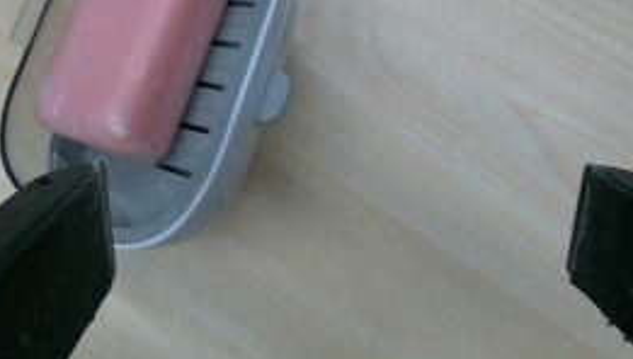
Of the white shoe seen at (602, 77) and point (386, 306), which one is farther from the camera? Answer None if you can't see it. None
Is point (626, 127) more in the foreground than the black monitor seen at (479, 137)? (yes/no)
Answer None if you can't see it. None
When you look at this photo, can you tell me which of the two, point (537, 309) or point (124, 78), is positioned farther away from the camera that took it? point (537, 309)
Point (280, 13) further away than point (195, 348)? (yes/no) no
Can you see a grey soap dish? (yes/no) yes
